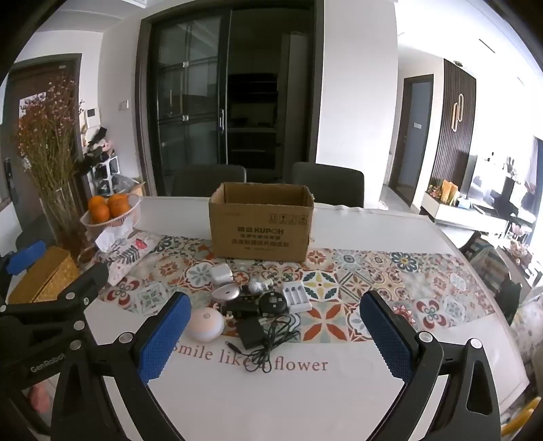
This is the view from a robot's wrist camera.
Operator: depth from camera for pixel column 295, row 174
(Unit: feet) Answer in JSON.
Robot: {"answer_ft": 3.2}
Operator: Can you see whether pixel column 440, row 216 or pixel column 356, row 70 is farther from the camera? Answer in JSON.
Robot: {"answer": "pixel column 440, row 216"}
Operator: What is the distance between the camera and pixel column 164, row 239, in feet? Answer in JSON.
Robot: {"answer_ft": 1.9}
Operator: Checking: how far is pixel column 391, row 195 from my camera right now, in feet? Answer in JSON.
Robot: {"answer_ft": 10.1}
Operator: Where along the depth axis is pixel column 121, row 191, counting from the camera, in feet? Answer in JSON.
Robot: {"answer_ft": 5.1}
